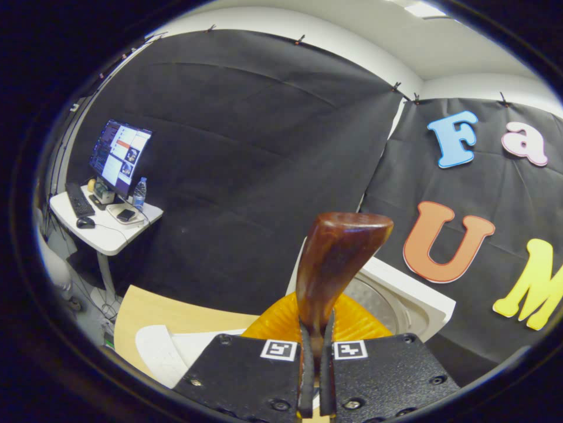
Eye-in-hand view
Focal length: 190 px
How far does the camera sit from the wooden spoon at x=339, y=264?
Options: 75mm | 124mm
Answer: 75mm
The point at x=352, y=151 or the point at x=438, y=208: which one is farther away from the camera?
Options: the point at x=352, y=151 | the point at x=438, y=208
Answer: the point at x=352, y=151
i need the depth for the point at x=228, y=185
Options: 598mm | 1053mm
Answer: 1053mm
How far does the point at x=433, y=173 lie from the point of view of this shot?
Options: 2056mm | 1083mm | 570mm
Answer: 570mm
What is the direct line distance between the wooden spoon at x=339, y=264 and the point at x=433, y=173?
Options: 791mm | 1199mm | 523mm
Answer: 791mm
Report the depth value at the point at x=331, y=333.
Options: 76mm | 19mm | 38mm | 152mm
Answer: 76mm
